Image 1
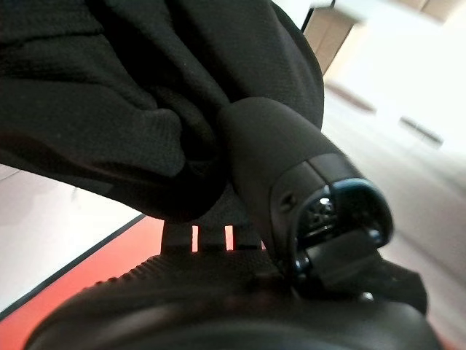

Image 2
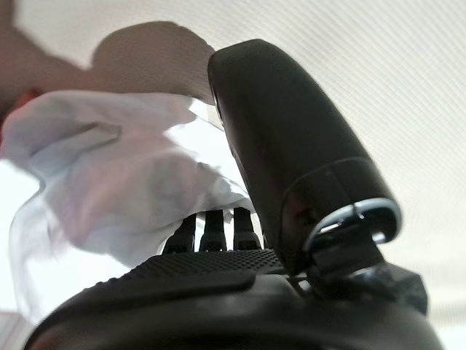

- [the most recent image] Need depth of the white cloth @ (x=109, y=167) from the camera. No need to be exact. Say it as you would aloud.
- one hundred twenty-nine millimetres
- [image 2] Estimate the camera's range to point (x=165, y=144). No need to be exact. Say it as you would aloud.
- one hundred twenty-six millimetres
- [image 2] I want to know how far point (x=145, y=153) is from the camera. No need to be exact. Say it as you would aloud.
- one hundred twenty-seven millimetres
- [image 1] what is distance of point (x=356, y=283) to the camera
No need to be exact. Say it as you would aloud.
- fifty millimetres
